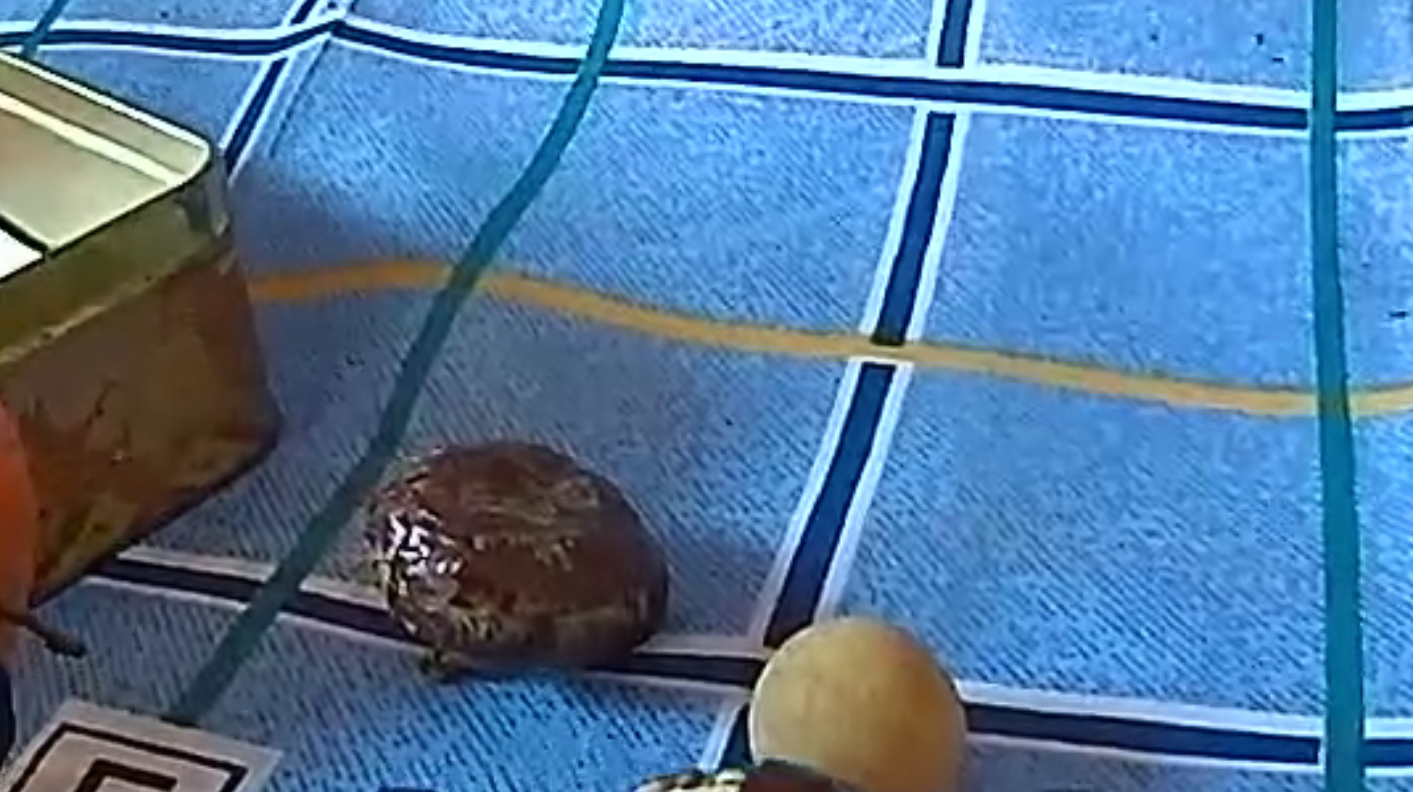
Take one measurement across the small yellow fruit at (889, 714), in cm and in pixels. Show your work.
Real span ≈ 2.6 cm
Edge pixels: (764, 667), (964, 743)
Span in pixels = √((964 − 764)² + (743 − 667)²) = 214 px
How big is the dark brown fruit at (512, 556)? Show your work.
Real span ≈ 3.7 cm
Edge pixels: (376, 561), (656, 551)
Span in pixels = √((656 − 376)² + (561 − 551)²) = 280 px
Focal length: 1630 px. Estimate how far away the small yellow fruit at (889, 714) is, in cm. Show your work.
Distance = focal length × real span ÷ span in pixels = 1630 × 2.6 ÷ 214 = 19.8 cm
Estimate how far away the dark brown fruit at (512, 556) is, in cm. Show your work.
Distance = focal length × real span ÷ span in pixels = 1630 × 3.7 ÷ 280 = 21.5 cm
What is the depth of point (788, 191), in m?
0.32
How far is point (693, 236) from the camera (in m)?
0.31
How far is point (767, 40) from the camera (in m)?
0.34
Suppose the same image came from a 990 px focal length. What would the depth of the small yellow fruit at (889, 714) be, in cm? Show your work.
Distance = focal length × real span ÷ span in pixels = 990 × 2.6 ÷ 214 = 12.0 cm
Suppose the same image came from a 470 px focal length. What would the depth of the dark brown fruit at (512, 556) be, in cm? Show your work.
Distance = focal length × real span ÷ span in pixels = 470 × 3.7 ÷ 280 = 6.2 cm
